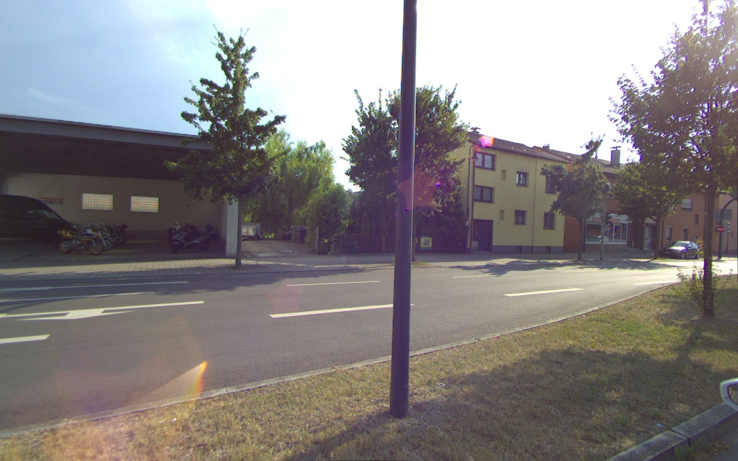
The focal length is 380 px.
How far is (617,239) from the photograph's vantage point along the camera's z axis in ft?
117

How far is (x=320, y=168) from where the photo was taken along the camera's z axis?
28.4 m

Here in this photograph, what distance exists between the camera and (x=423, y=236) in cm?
2383

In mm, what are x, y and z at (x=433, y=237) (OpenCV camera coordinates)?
(3975, 279, 24464)

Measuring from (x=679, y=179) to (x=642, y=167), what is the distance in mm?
644

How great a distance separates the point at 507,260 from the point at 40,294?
62.1 feet

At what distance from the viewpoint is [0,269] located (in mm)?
11200

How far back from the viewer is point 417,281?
36.7 ft

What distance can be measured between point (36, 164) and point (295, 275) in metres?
25.5

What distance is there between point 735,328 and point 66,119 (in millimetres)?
19638

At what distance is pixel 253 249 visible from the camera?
18594 millimetres

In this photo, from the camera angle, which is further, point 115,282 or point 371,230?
point 371,230

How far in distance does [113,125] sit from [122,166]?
12152 millimetres

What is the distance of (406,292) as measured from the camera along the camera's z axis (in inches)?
363

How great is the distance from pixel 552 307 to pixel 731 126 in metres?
4.07

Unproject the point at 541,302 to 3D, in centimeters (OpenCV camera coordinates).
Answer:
(363, 142, 813)

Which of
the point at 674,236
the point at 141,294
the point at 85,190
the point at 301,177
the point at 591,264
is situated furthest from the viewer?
the point at 674,236

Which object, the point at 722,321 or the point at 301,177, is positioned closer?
the point at 722,321

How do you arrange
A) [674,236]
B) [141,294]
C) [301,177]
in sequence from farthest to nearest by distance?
1. [674,236]
2. [301,177]
3. [141,294]

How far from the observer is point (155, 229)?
32602 mm

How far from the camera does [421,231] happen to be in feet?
77.9

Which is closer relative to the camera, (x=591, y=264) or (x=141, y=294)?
(x=141, y=294)

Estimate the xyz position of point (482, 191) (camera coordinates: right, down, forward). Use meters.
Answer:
(7.99, -2.89, 27.24)
